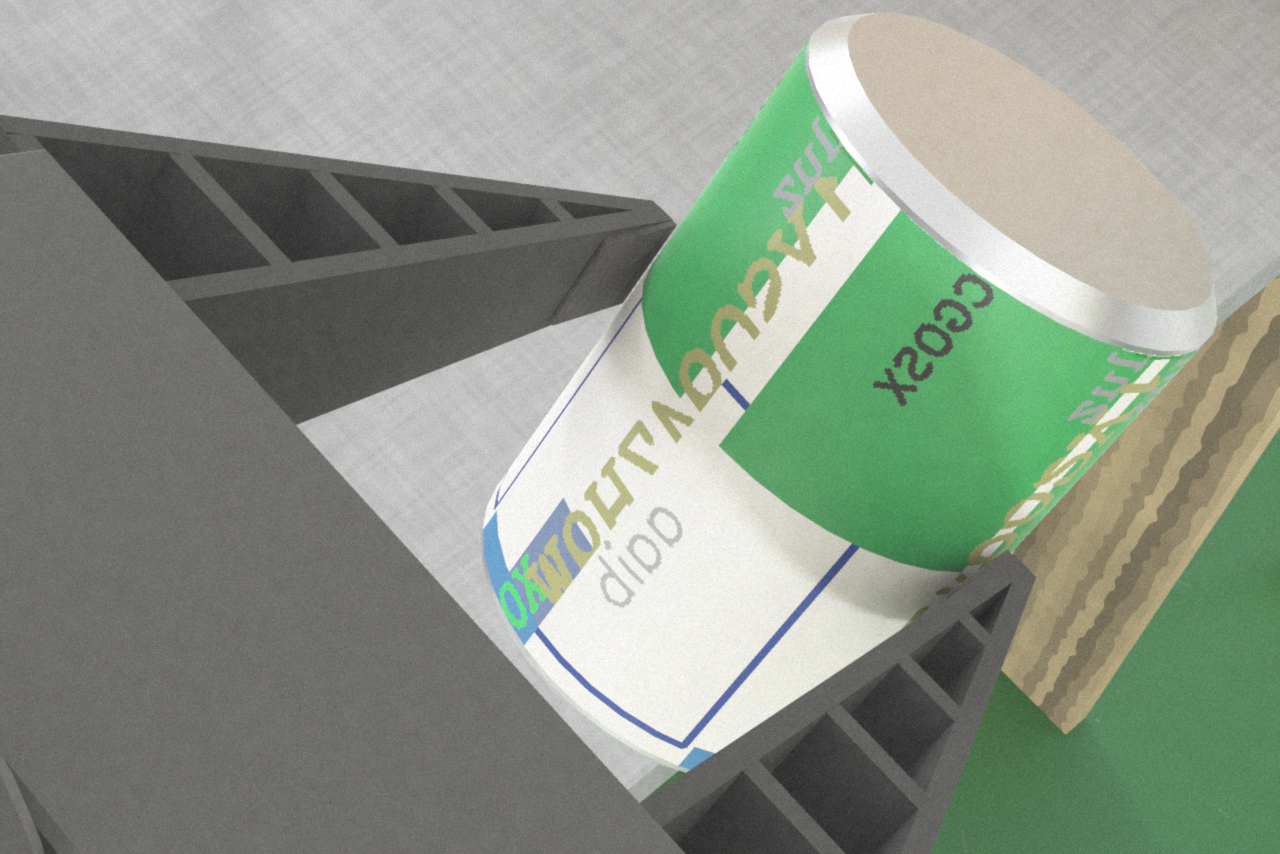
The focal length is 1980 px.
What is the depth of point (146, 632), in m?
0.173
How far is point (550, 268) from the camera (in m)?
0.297
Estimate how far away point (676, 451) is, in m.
0.295
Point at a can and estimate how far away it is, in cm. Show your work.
Position in the image: (840, 385)
Edge pixels: (660, 253), (991, 559)
Apparent size = √((991 - 660)² + (559 - 253)²) = 451 px
Actual size ≈ 6.9 cm
Distance from the camera = focal length · actual size / apparent size = 1980 · 6.9 / 451 = 30.3 cm
